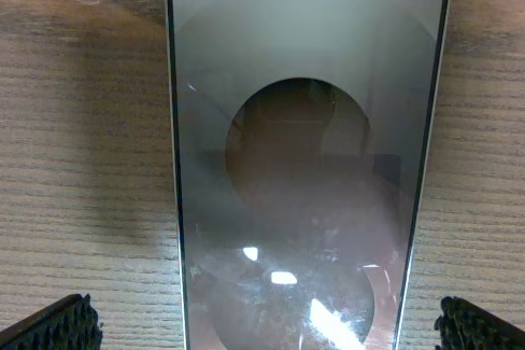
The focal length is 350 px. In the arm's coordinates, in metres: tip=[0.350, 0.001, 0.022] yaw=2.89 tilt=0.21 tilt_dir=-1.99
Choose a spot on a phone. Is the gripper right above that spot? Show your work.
Phone: pixel (306, 74)
Spot straight below the gripper: (269, 276)
Error right in the image ≈ 0.010 m
Error up in the image ≈ 0.065 m
Image right, in the arm's axes = (cos(yaw), sin(yaw)) = (cos(2.89), sin(2.89)) = (-0.969, 0.249)
Image up, in the arm's axes = (-sin(yaw), cos(yaw)) = (-0.249, -0.969)
Move = error right × image right + error up × image up = 0.010 × (-0.969, 0.249) + 0.065 × (-0.249, -0.969) = (-0.026, -0.060) m
Target = tip + move = (0.350, 0.001) + (-0.026, -0.060) = (0.324, -0.059) m
Distance to move = √((-0.026)² + (-0.060)²) = 0.065 m
Lined up (within 0.02 m)? 0.065 ≥ 0.02, so no
